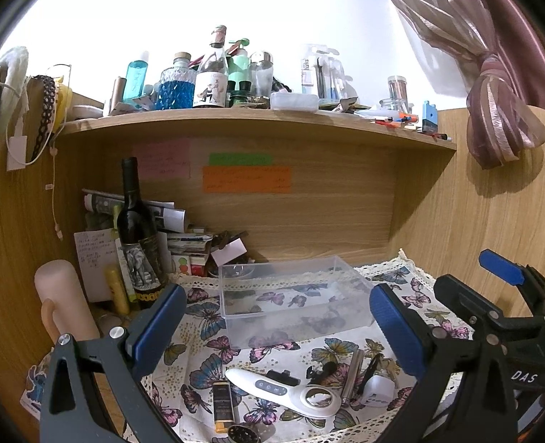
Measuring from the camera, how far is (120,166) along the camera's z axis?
1.415 ft

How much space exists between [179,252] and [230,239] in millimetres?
117

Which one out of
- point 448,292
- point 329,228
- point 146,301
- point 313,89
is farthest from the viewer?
point 329,228

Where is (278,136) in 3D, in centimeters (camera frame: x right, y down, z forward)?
(1.3, -19.0, 47.2)

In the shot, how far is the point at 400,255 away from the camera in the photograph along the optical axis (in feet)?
1.74

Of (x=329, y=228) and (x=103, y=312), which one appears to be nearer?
(x=103, y=312)

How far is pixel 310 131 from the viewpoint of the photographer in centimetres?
36.4

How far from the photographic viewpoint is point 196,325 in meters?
0.34

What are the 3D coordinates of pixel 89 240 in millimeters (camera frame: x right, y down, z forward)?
(-342, 35, 305)

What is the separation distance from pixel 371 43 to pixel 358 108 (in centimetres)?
36.4

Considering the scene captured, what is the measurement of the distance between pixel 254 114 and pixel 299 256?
40.0cm

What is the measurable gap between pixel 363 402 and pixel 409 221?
1.558ft

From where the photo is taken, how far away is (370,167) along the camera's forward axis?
545 mm

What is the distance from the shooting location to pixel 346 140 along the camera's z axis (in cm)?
46.5

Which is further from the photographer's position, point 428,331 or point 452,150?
point 452,150

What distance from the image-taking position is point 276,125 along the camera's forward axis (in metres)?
0.32

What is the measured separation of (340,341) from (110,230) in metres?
0.45

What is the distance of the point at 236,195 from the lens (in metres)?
0.51

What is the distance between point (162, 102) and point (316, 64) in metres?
0.35

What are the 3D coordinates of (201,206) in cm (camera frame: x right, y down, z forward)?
(-16.7, -3.5, 49.9)

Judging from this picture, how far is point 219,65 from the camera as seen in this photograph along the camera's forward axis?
0.903 feet

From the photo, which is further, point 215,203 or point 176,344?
point 215,203

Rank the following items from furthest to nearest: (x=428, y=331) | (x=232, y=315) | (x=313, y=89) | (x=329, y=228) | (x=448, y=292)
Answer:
(x=329, y=228) > (x=313, y=89) > (x=232, y=315) > (x=448, y=292) > (x=428, y=331)
